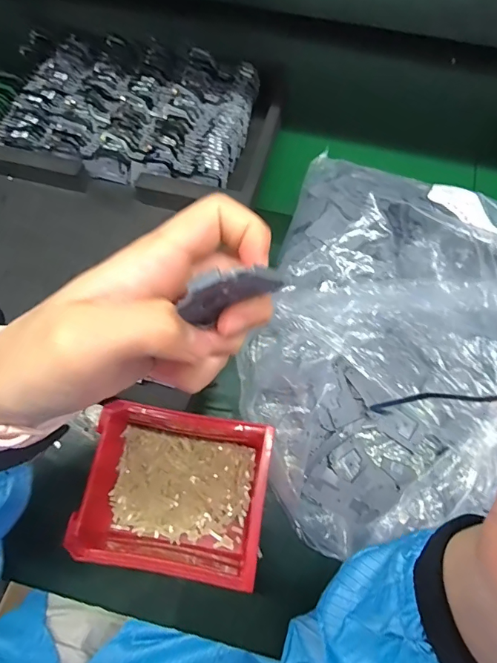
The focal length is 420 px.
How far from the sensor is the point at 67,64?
18.80 inches

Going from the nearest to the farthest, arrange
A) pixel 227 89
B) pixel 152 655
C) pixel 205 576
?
1. pixel 205 576
2. pixel 152 655
3. pixel 227 89

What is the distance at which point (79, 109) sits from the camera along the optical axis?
444 mm

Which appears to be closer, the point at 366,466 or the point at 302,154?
the point at 366,466

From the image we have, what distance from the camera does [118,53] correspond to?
0.516 m

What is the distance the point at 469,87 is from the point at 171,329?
2.092ft

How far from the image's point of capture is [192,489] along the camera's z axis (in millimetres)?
338

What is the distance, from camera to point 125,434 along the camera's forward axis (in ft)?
1.170

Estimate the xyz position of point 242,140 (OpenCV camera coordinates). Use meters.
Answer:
(-0.006, -0.212, 0.462)

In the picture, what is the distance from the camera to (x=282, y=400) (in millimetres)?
355

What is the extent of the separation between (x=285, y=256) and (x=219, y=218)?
24.0 cm

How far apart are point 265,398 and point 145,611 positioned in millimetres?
186

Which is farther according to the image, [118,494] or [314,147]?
[314,147]

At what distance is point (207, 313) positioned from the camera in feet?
0.554

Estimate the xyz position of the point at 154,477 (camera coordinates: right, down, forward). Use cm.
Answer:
(-7.7, 12.0, 34.2)

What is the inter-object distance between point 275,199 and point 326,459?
11.18 inches

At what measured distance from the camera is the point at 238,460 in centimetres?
34.9

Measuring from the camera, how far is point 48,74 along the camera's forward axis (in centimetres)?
46.4

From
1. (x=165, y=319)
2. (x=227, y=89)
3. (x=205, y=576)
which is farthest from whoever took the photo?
(x=227, y=89)

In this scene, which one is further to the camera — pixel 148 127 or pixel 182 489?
pixel 148 127

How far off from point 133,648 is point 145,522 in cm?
17.7

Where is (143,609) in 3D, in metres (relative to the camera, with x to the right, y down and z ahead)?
(-0.080, 0.212, 0.317)

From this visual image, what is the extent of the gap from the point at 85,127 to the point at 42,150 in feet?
0.168
